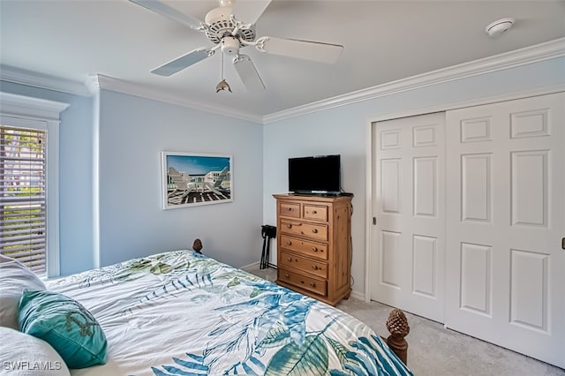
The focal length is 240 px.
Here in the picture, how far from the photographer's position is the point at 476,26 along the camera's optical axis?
1651mm

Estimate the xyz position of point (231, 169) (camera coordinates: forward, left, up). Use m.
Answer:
(3.59, 0.74, 0.27)

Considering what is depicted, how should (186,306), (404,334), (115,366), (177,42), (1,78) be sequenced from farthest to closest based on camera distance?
(1,78) > (177,42) > (186,306) > (404,334) > (115,366)

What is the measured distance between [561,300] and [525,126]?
1388mm

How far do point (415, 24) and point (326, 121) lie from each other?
169cm

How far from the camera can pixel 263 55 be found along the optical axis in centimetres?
201

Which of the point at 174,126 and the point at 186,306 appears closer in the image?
the point at 186,306

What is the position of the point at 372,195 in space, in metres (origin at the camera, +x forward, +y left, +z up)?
(2.91, -1.08, -0.09)

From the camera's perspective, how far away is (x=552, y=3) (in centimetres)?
144

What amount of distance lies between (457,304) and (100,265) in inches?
140

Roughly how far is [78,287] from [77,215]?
129 centimetres

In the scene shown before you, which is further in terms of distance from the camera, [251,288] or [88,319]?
[251,288]

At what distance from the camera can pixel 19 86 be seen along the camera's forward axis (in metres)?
2.31

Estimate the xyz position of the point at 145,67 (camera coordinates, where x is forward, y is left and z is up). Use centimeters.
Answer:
(224, 125, 110)

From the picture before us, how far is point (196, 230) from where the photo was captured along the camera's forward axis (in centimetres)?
325

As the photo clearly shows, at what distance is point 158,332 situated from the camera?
1217 millimetres

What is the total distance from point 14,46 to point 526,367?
15.2 ft

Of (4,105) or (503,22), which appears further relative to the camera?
(4,105)

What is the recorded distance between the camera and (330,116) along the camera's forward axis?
3.23m

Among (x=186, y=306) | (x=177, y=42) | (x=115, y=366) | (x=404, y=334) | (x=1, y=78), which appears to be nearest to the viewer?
(x=115, y=366)

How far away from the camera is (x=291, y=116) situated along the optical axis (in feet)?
12.0

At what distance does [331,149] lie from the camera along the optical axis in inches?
127

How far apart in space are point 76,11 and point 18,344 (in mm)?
1770
